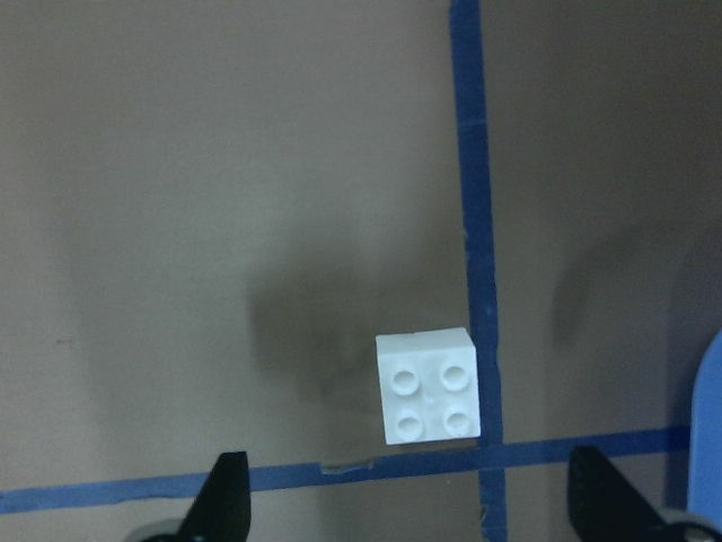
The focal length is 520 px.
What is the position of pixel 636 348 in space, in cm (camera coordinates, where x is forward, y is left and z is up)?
(18.6, -9.7, -2.7)

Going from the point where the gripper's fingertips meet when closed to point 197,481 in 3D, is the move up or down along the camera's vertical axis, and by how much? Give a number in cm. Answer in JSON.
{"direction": "down", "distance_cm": 2.2}

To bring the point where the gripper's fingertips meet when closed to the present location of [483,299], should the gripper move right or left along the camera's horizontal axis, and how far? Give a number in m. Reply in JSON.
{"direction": "right", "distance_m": 0.030}

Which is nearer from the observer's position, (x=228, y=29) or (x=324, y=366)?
(x=228, y=29)

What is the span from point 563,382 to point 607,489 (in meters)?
0.071

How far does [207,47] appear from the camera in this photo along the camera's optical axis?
16.6 cm

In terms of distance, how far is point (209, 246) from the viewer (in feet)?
0.591

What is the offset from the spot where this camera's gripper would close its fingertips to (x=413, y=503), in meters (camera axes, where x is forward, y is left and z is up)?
(0.041, -0.007, -0.031)

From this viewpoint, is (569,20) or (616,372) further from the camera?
(616,372)

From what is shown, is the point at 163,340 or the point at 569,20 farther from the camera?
the point at 163,340

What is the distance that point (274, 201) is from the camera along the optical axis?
177 millimetres

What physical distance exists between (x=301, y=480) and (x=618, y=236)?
14.5cm

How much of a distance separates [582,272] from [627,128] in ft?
0.162

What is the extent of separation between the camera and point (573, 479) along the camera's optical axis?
14.1 centimetres

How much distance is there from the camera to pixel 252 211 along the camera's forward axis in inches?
6.99

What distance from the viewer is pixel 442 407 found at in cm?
17.1

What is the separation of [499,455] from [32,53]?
21.2cm

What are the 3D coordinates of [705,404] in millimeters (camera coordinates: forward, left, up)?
(158, -103, -40)

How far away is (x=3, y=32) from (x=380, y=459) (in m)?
0.193

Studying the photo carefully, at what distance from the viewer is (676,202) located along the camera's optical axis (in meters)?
0.176

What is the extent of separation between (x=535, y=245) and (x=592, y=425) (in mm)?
72

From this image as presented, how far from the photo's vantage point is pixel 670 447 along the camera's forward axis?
19.3 centimetres

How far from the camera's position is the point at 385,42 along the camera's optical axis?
16.6cm

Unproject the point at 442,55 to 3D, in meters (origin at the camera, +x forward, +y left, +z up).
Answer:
(0.167, -0.025, 0.069)

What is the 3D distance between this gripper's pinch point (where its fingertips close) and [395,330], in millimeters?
46
